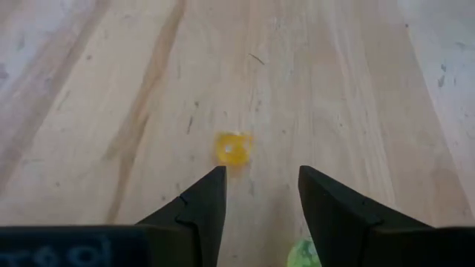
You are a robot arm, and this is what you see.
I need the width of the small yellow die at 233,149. 0.018m.
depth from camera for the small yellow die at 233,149 0.127m.
